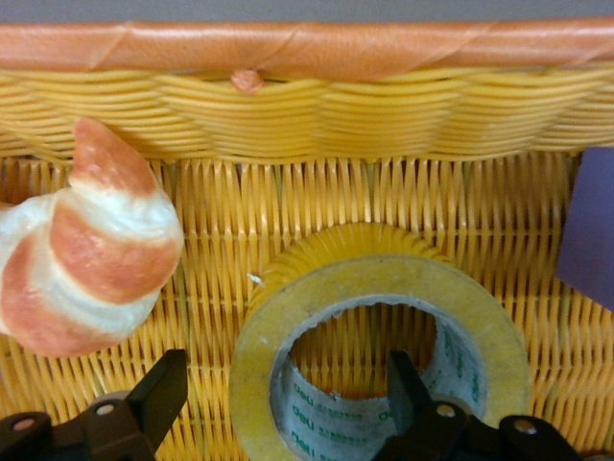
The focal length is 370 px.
<question>Which is closer to where the photo was taken from, the spot at pixel (354, 312) or the croissant located at (91, 250)?</question>
<answer>croissant located at (91, 250)</answer>
<question>Compared with the spot at pixel (31, 419), is the spot at pixel (169, 125) closer to the camera? Return a boolean.</question>
<answer>false</answer>
<question>Tell me the depth offset from the spot at pixel (146, 69) to the spot at pixel (148, 353). Give it in m. Round it. Just the number.</question>
<answer>0.08</answer>
<question>please estimate depth for the spot at pixel (475, 407)
Give it in m. Round it. Just the number.</question>
<answer>0.14</answer>
<question>From where this photo was taken, how far away is the spot at pixel (71, 338) (m)? Round it. Just the number.</question>
<answer>0.13</answer>
<question>Please compute the straight-line distance between the spot at pixel (475, 407) and the croissant located at (91, 250). Give it in m. Round it. Just the number.</question>
<answer>0.15</answer>
